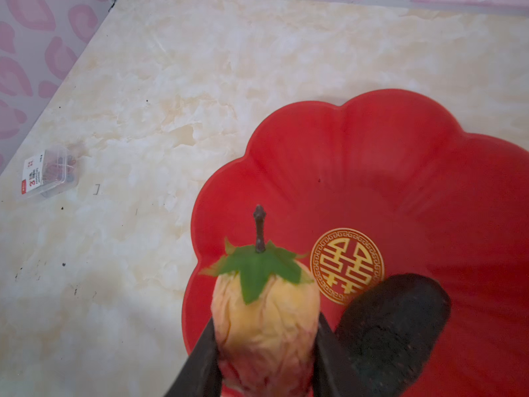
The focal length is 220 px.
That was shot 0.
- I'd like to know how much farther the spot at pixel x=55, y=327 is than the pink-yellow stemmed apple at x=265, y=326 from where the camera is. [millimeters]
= 168
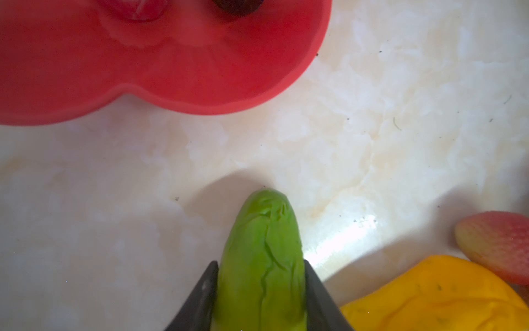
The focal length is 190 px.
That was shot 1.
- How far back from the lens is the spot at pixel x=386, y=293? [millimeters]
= 109
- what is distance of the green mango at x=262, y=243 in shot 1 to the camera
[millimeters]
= 78
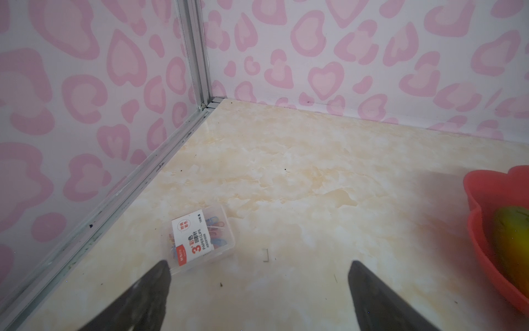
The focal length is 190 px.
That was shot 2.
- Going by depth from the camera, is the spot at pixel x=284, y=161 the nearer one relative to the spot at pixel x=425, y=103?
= Yes
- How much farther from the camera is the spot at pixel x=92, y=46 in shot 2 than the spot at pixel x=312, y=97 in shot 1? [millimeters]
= 120
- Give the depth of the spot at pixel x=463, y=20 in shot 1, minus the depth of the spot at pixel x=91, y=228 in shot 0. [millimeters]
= -123
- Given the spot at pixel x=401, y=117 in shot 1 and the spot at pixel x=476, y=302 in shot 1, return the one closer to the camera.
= spot at pixel x=476, y=302 in shot 1
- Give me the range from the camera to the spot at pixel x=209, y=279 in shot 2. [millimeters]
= 180
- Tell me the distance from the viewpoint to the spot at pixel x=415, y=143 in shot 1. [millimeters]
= 130
